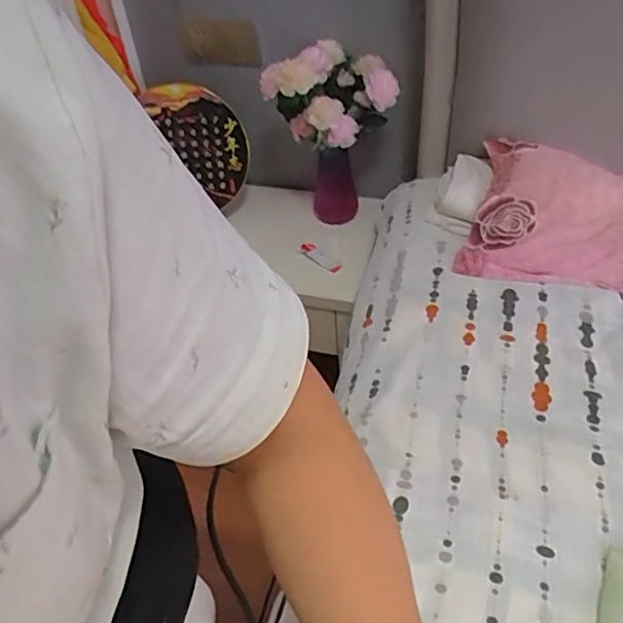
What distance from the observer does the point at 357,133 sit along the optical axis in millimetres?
1220

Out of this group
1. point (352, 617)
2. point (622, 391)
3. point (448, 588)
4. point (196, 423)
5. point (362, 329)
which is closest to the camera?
point (196, 423)

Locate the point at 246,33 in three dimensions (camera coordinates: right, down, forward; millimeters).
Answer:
(-141, -602, 1276)

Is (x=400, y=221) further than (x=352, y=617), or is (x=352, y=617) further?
(x=400, y=221)

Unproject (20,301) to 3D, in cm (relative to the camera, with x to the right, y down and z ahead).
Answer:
(-9.2, -0.3, 18.6)

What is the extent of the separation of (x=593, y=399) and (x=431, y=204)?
46.9 centimetres

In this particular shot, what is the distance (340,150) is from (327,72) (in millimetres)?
162

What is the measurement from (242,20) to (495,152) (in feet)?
2.052

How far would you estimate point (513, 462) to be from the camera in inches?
29.72

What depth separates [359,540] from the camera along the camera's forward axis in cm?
30.6

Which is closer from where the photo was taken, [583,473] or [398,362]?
[583,473]

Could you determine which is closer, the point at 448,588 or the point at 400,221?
the point at 448,588

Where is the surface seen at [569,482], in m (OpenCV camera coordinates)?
(0.321, 0.214, 0.735)

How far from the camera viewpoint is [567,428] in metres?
0.792

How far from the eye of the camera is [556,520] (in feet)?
2.287

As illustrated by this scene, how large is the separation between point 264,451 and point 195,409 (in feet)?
0.257

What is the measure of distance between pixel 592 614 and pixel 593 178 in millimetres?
716

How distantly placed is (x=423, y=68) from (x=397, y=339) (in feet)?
1.619

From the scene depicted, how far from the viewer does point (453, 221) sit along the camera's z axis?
107.1 cm

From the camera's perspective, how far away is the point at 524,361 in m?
0.873

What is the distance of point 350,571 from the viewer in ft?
0.994

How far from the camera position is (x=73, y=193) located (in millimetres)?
177

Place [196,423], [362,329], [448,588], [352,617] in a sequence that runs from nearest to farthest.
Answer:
[196,423] → [352,617] → [448,588] → [362,329]
